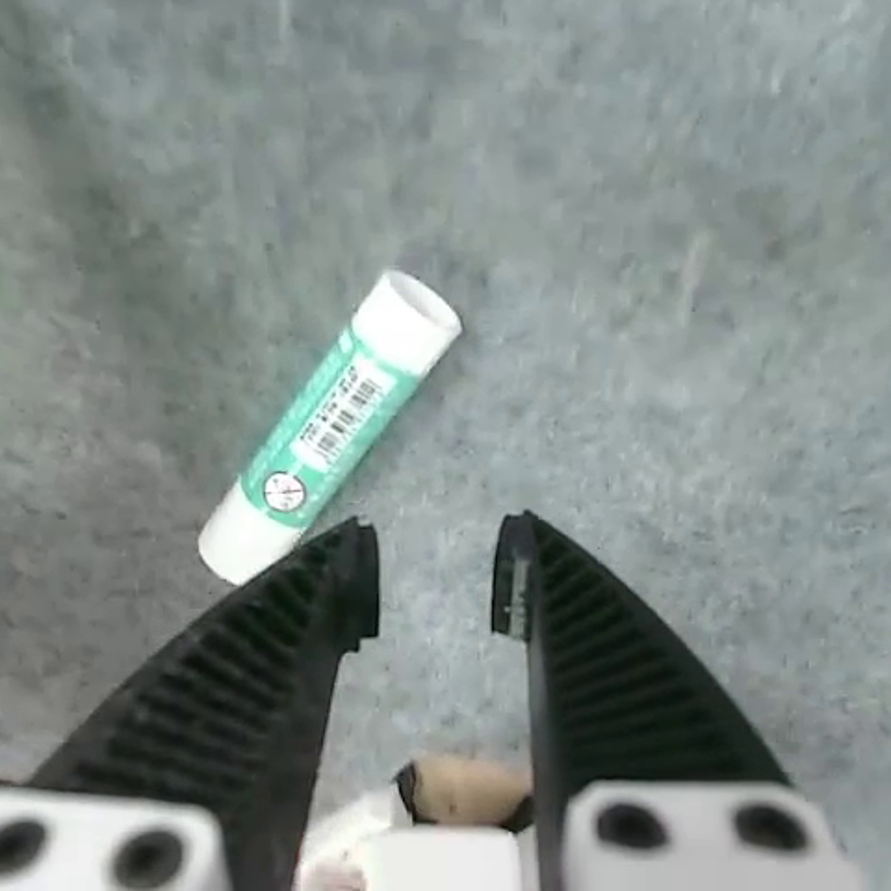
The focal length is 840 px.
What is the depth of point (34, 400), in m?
0.196
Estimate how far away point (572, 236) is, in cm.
17.2
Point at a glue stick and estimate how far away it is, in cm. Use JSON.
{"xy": [333, 424], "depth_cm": 17.9}
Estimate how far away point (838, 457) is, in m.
0.194
